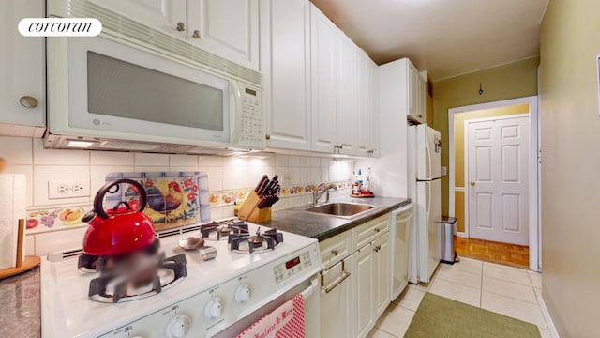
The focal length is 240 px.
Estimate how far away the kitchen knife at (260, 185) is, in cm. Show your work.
Edges: (267, 175), (256, 192)
Real size parallel to the image plane ≈ 12.3 cm
Size in the image = √((267 − 256)² + (192 − 175)²) = 20 px
Distance = focal length × real size ÷ size in the image = 240 × 12.3 ÷ 20 = 147.6 cm
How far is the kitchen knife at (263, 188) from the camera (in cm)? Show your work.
Edges: (268, 177), (258, 196)
Real size parallel to the image plane ≈ 12.2 cm
Size in the image = √((268 − 258)² + (196 − 177)²) = 21 px
Distance = focal length × real size ÷ size in the image = 240 × 12.2 ÷ 21 = 139.4 cm
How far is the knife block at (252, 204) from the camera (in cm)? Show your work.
Edges: (237, 212), (271, 212)
Real size parallel to the image plane ≈ 20.3 cm
Size in the image = 271 − 237 = 34 px
Distance = focal length × real size ÷ size in the image = 240 × 20.3 ÷ 34 = 143.3 cm
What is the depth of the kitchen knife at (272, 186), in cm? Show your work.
Edges: (277, 174), (270, 195)
Real size parallel to the image plane ≈ 13.0 cm
Size in the image = √((277 − 270)² + (195 − 174)²) = 22 px
Distance = focal length × real size ÷ size in the image = 240 × 13.0 ÷ 22 = 141.8 cm
